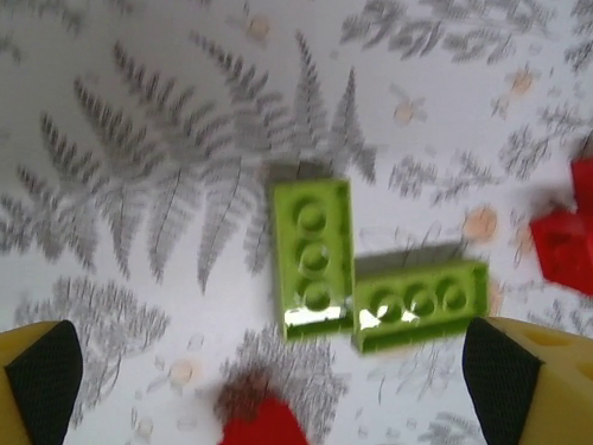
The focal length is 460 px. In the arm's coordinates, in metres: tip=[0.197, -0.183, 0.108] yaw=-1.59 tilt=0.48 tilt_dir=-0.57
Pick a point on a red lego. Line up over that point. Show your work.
Red lego: at (586, 247)
Where the gripper would land: (207, 246)
Gap right in the image ≈ 0.159 m
Gap up in the image ≈ -0.006 m
Image right, in the arm's axes = (cos(yaw), sin(yaw)) = (cos(-1.59), sin(-1.59)) = (-0.019, -1.000)
Image up, in the arm's axes = (-sin(yaw), cos(yaw)) = (1.000, -0.019)
Move = gap right × image right + gap up × image up = 0.159 × (-0.019, -1.000) + (-0.006) × (1.000, -0.019) = (-0.009, -0.159) m
New position = tip + move = (0.197, -0.183) + (-0.009, -0.159) = (0.188, -0.342) m
Length of the move = √((-0.009)² + (-0.159)²) = 0.159 m
Lined up before the move (within 0.02 m)? 0.159 ≥ 0.02, so no
